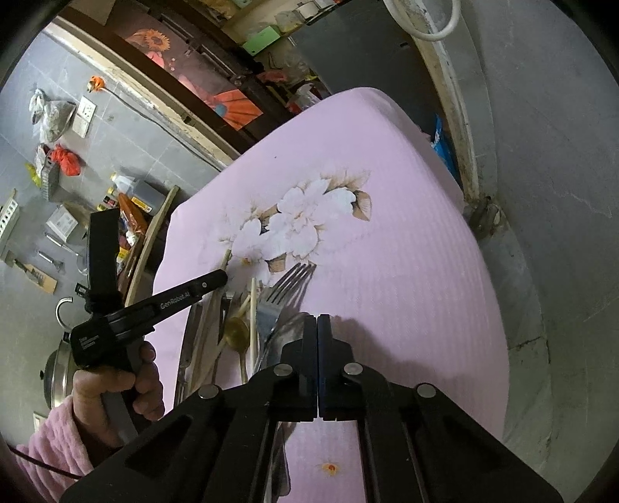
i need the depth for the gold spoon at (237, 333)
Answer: 0.175 m.
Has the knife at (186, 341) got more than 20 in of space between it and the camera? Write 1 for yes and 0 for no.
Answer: 0
